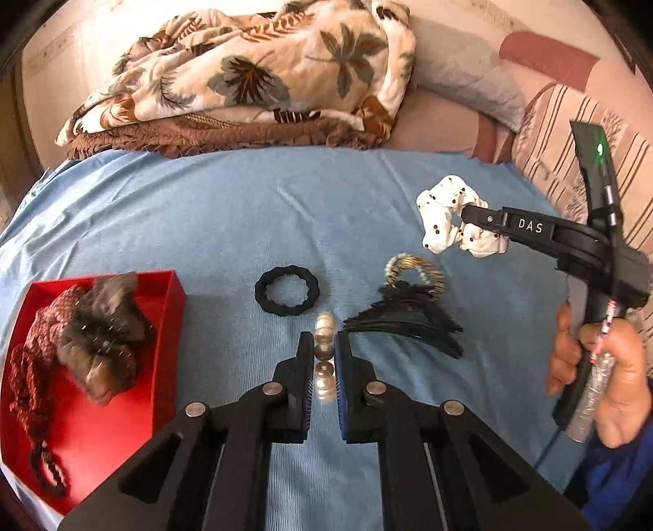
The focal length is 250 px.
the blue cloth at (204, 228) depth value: 272 mm
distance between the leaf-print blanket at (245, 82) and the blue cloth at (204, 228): 274 mm
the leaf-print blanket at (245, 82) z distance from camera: 318 mm
